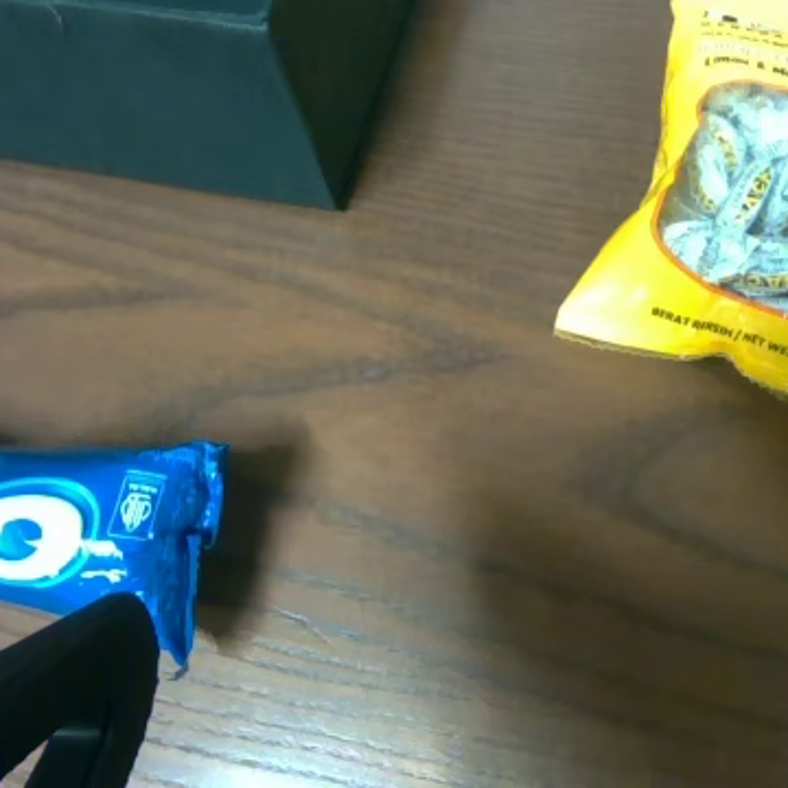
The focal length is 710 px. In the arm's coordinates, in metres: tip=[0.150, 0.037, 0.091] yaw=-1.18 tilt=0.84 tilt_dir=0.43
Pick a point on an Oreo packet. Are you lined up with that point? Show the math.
Oreo packet: pixel (53, 528)
Going straight down, the gripper lands at: (509, 677)
Error right in the picture ≈ -0.108 m
Error up in the picture ≈ 0.032 m
Picture right, in the arm's axes = (cos(yaw), sin(yaw)) = (cos(-1.18), sin(-1.18)) = (0.381, -0.925)
Picture up, in the arm's axes = (-sin(yaw), cos(yaw)) = (0.925, 0.381)
Move = error right × picture right + error up × picture up = -0.108 × (0.381, -0.925) + 0.032 × (0.925, 0.381) = (-0.012, 0.112) m
Goal = tip + move = (0.150, 0.037) + (-0.012, 0.112) = (0.138, 0.149) m
Length of the move = √((-0.012)² + 0.112²) = 0.113 m
Lined up (within 0.02 m)? 0.113 ≥ 0.02, so no
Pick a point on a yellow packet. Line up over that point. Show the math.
Yellow packet: pixel (769, 265)
Going straight down, the gripper lands at: (509, 677)
Error right in the picture ≈ 0.075 m
Error up in the picture ≈ 0.108 m
Picture right, in the arm's axes = (cos(yaw), sin(yaw)) = (cos(-1.18), sin(-1.18)) = (0.381, -0.925)
Picture up, in the arm's axes = (-sin(yaw), cos(yaw)) = (0.925, 0.381)
Move = error right × picture right + error up × picture up = 0.075 × (0.381, -0.925) + 0.108 × (0.925, 0.381) = (0.128, -0.028) m
Goal = tip + move = (0.150, 0.037) + (0.128, -0.028) = (0.278, 0.009) m
Length of the move = √(0.128² + (-0.028)²) = 0.131 m
Lined up already (within 0.02 m)? 0.131 ≥ 0.02, so no
